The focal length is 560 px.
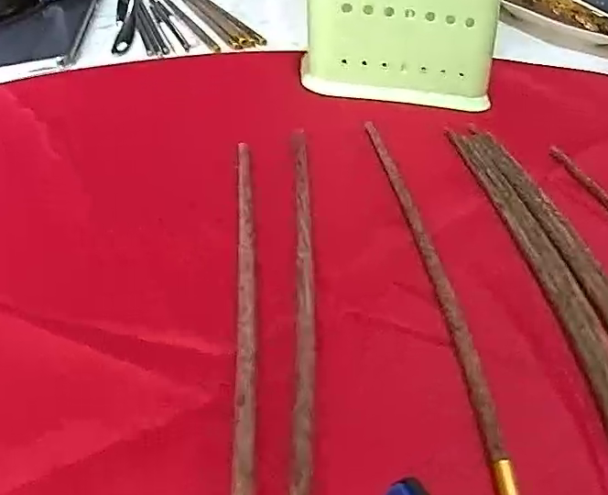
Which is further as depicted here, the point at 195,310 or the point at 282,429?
the point at 195,310

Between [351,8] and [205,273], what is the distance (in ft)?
0.729

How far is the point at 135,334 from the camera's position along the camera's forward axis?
0.712ft

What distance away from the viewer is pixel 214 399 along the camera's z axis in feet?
0.646

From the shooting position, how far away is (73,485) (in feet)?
0.535

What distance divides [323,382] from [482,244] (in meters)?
0.124

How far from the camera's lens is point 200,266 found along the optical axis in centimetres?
25.1

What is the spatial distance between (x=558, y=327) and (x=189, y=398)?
16.7 centimetres

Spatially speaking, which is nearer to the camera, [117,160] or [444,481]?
[444,481]

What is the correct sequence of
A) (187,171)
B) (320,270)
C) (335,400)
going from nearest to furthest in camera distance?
1. (335,400)
2. (320,270)
3. (187,171)

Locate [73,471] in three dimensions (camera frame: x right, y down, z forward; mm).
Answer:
(-76, 75, 167)

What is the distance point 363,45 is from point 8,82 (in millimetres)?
287

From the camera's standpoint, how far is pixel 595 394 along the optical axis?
0.211 m

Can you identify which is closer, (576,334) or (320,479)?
(320,479)

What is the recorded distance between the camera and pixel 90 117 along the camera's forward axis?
1.184 ft

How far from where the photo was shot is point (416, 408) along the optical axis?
202 mm

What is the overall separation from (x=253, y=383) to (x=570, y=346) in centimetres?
14.5

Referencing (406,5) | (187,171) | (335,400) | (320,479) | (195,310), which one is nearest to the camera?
(320,479)

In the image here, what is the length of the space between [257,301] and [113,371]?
0.223 feet

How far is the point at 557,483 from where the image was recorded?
0.593ft

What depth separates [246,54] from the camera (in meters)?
0.455

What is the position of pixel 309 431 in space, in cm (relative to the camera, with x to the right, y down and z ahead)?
(0.4, 6.2, 18.6)

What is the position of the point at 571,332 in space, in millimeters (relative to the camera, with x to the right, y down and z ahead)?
(123, 32, 233)
